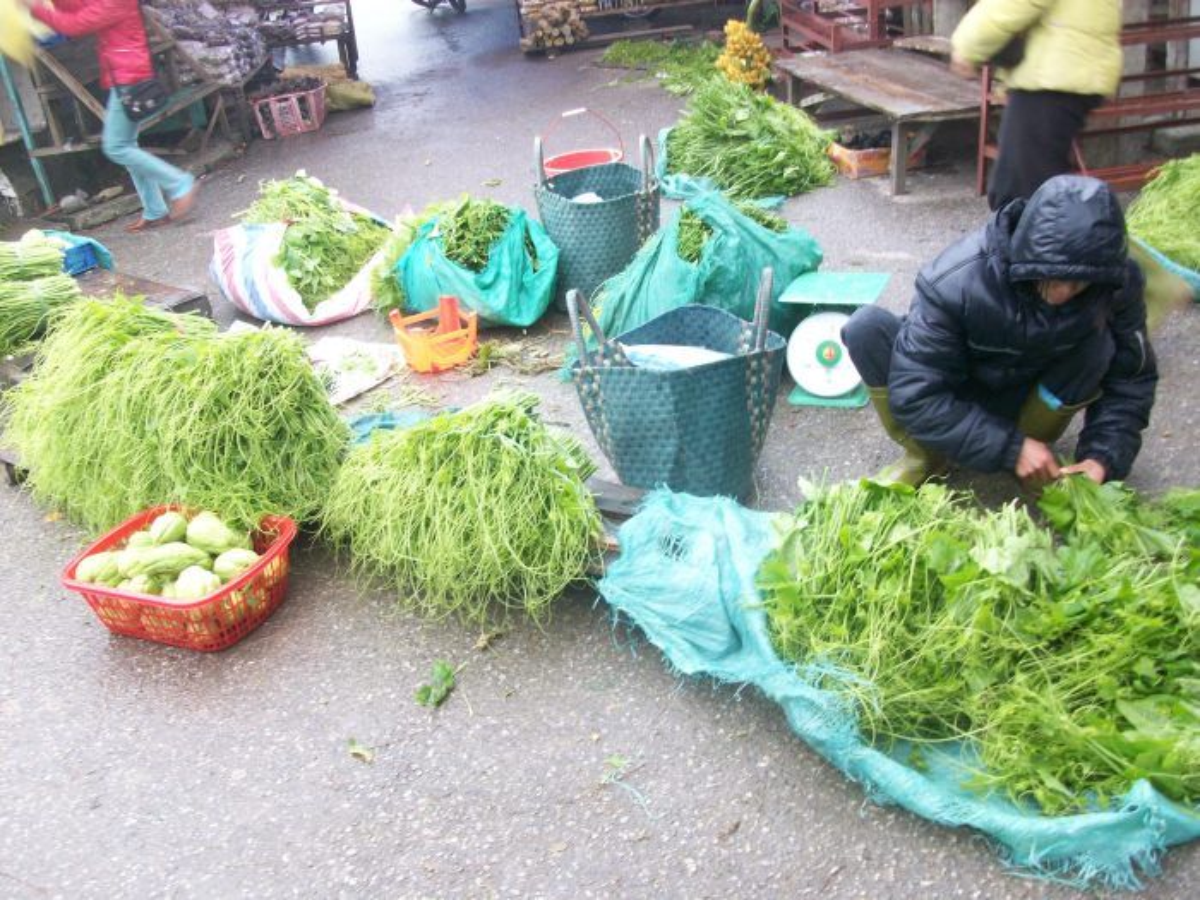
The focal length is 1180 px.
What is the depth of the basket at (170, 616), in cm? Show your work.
Edges: (63, 570), (288, 589)
Real size ≈ 51.8 cm
Size in pixels = √((288 − 63)² + (589 − 570)²) = 226 px
Depth = focal length × real size ÷ size in pixels = 1180 × 51.8 ÷ 226 = 270.5 cm
